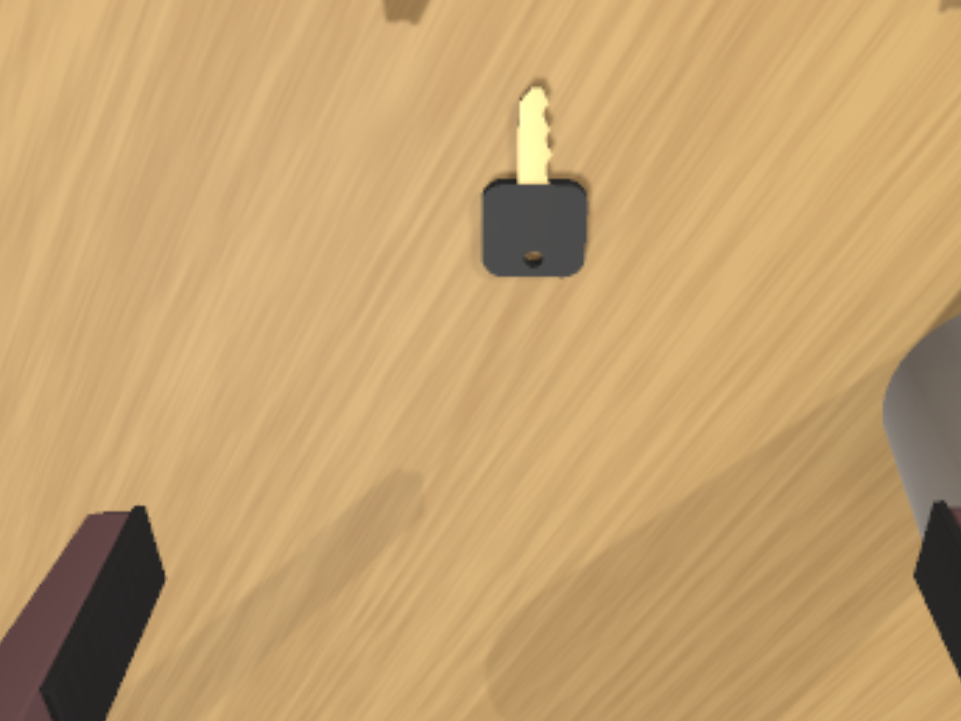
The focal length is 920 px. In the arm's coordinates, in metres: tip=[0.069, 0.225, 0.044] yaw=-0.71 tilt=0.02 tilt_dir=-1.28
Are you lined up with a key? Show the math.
Key: pixel (534, 208)
Going straight down, the gripper lands at: (527, 207)
Gap right in the image ≈ 0.001 m
Gap up in the image ≈ 0.000 m
Image right, in the arm's axes = (cos(yaw), sin(yaw)) = (cos(-0.71), sin(-0.71)) = (0.758, -0.652)
Image up, in the arm's axes = (-sin(yaw), cos(yaw)) = (0.652, 0.758)
Move = gap right × image right + gap up × image up = 0.001 × (0.758, -0.652) + 0.000 × (0.652, 0.758) = (0.001, -0.001) m
Target = tip + move = (0.069, 0.225) + (0.001, -0.001) = (0.070, 0.224) m
Length of the move = √(0.001² + (-0.001)²) = 0.001 m
Lined up (within 0.02 m)? 0.001 < 0.02, so yes
